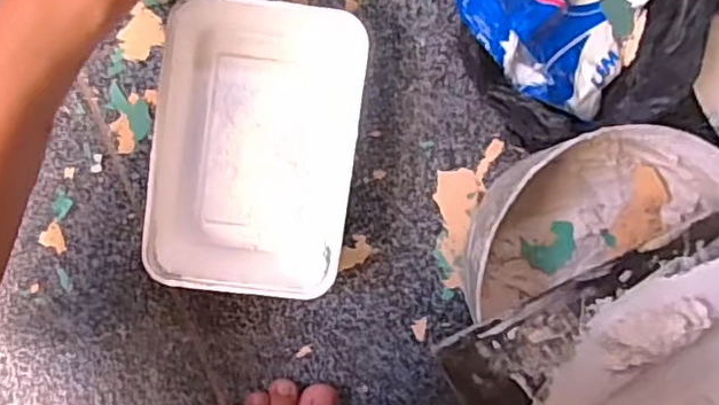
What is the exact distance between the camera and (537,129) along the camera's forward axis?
0.423 m

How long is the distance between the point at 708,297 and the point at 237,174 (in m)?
0.279

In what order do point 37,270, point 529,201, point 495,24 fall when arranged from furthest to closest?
point 529,201 → point 37,270 → point 495,24

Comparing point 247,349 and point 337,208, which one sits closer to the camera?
point 337,208

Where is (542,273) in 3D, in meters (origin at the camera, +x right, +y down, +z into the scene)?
(0.117, 0.045, 0.476)

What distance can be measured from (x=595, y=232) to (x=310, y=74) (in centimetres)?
21.4

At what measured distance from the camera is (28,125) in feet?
0.878

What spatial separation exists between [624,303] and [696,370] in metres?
0.096

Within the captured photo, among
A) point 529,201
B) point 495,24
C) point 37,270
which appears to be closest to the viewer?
point 495,24

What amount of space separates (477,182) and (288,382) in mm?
182

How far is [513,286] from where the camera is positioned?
475 millimetres

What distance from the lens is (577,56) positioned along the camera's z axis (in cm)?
43.2

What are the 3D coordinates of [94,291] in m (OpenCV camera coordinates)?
(-0.174, 0.059, 0.431)

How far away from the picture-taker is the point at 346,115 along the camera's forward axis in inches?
15.66

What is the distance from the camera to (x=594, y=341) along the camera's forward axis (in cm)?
41.5

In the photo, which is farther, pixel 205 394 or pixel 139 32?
pixel 205 394

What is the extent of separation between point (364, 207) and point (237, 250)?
0.087m

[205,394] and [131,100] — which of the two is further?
[205,394]

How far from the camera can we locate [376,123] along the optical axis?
0.443 meters

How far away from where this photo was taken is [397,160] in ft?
1.479

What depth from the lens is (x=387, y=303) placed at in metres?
0.469

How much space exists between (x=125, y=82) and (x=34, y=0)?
0.152 metres

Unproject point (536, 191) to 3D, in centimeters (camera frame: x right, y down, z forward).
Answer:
(11.1, -0.9, 46.4)
